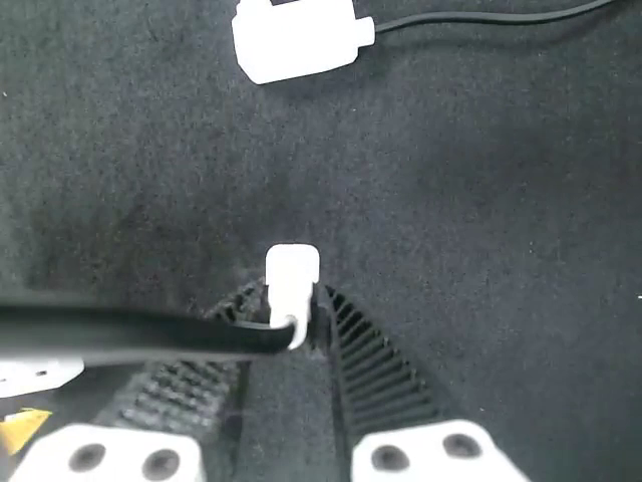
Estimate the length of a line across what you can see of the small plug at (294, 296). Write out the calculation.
True size ≈ 1.2 cm
Edge pixels: (268, 296), (311, 296)
Apparent size = 311 − 268 = 43 px
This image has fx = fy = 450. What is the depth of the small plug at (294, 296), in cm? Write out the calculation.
Depth = focal length × true size / apparent size = 450 × 1.2 / 43 = 12.6 cm
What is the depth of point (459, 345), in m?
0.21
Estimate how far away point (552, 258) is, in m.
0.20
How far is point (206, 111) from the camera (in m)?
0.21
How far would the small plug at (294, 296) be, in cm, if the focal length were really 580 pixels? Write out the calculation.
Depth = focal length × true size / apparent size = 580 × 1.2 / 43 = 16.2 cm
